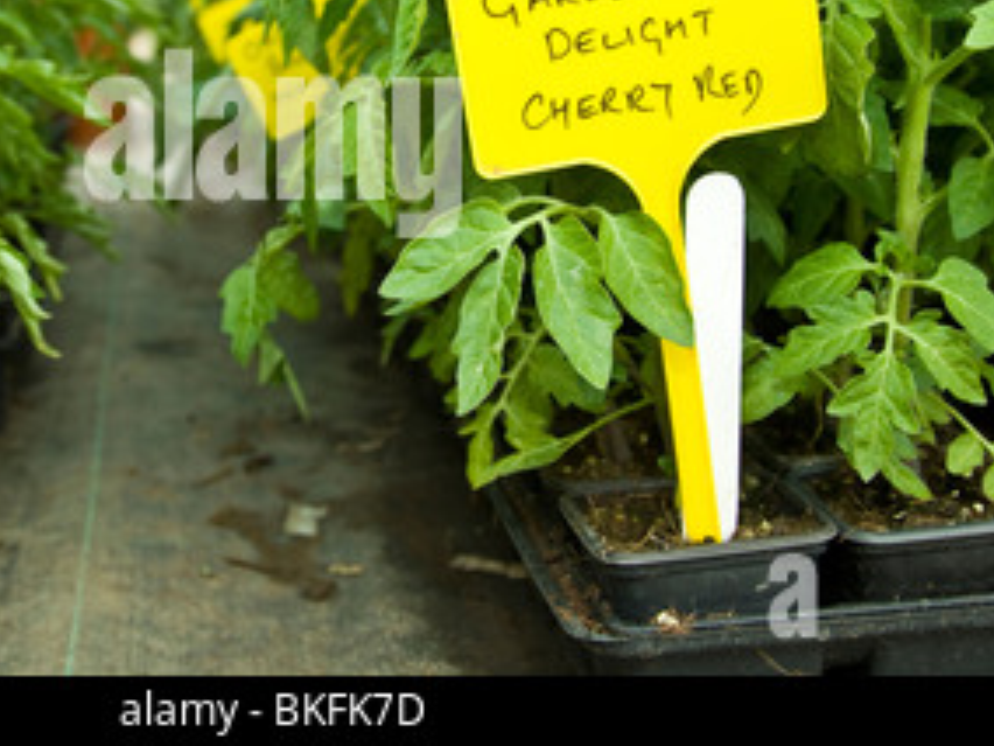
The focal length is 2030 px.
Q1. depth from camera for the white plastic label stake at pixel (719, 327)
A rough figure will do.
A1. 637mm.

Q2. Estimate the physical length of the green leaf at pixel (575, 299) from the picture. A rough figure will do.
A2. 50mm.

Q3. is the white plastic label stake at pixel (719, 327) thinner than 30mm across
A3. Yes.

